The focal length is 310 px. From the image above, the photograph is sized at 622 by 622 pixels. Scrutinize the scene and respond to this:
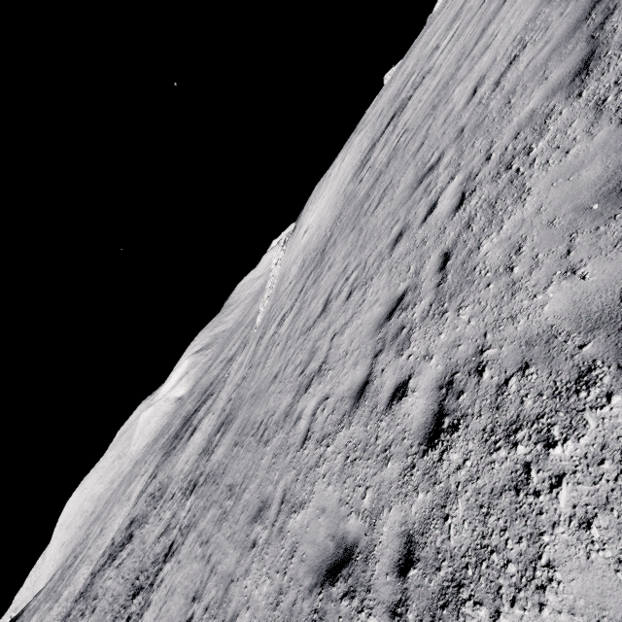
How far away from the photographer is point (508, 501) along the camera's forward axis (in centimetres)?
259

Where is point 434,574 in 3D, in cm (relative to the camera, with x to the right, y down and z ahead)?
(115, 244, 288)

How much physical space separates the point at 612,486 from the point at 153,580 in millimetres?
22098

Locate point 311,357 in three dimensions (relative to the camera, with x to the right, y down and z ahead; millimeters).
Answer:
(15, 1447, 9750)

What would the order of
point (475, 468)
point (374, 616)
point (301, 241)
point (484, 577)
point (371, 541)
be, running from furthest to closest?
point (301, 241) > point (371, 541) > point (374, 616) > point (475, 468) > point (484, 577)

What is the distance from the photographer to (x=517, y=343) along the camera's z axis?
3.22 meters

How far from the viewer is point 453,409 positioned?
142 inches

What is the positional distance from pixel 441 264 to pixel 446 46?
15.6 metres

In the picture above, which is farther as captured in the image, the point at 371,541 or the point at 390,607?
the point at 371,541

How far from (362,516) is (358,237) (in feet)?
30.4

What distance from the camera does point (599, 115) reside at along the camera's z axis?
12.1 ft

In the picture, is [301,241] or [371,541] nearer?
[371,541]

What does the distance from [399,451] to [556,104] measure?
17.7 feet

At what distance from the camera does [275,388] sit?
39.9 ft

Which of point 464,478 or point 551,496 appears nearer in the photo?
point 551,496

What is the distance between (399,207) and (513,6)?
597 cm

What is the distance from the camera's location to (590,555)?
200cm

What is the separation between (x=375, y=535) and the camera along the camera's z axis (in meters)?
3.78

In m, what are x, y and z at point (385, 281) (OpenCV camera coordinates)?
(1.72, -0.69, 7.20)

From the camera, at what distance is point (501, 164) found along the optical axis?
506cm

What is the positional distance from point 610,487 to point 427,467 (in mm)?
1744

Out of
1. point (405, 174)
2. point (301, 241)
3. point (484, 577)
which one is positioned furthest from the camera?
point (301, 241)

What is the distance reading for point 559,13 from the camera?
5777 mm
